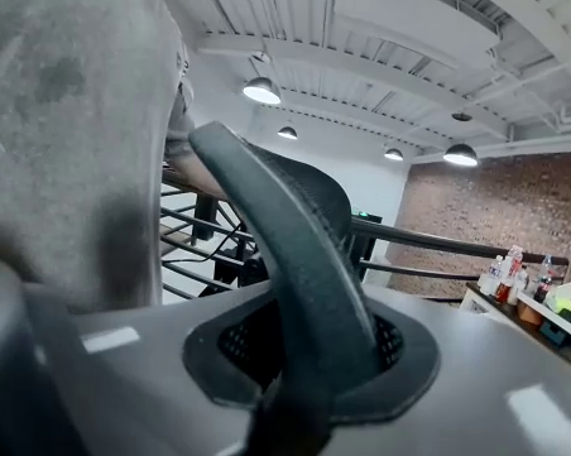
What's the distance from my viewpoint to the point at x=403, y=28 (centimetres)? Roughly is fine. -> approximately 89 cm
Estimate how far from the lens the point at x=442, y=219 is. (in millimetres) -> approximately 3660 mm
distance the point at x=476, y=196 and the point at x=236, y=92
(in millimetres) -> approximately 5916 mm
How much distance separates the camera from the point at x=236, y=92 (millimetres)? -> approximately 3942 mm
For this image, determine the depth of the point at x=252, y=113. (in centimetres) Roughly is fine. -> approximately 526 cm
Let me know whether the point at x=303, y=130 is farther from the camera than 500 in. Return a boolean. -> false
